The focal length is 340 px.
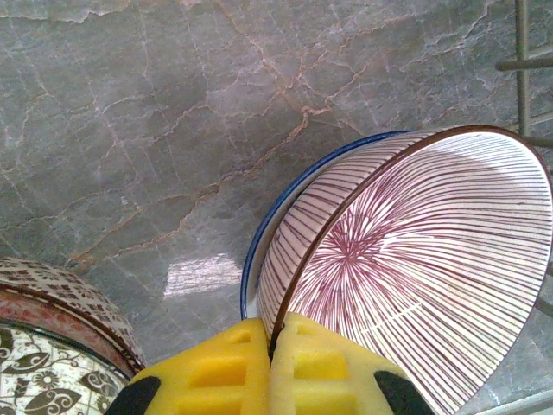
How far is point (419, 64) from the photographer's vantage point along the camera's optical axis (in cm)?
16.7

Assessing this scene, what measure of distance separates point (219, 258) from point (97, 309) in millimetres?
71

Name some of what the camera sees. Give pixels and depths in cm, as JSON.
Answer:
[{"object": "striped bowl", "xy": [415, 268], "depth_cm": 14.2}]

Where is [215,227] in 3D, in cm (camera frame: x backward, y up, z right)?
(-16.6, -0.9, -2.8)

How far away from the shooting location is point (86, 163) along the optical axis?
143 mm

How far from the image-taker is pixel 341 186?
0.09 meters

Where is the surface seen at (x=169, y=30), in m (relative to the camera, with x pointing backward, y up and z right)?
(-0.136, 0.072, -0.041)

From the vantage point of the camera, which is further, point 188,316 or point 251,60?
point 188,316

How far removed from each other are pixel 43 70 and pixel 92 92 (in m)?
0.02

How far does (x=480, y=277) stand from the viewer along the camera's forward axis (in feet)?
0.44

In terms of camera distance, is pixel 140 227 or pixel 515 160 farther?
pixel 140 227

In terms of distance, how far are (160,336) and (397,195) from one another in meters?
0.14

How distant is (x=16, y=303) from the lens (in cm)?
8.9

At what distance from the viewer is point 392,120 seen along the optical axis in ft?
0.57

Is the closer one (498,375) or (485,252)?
(485,252)

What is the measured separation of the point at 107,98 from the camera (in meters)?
0.14

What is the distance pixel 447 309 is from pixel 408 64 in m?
0.12

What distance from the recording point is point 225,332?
0.08m
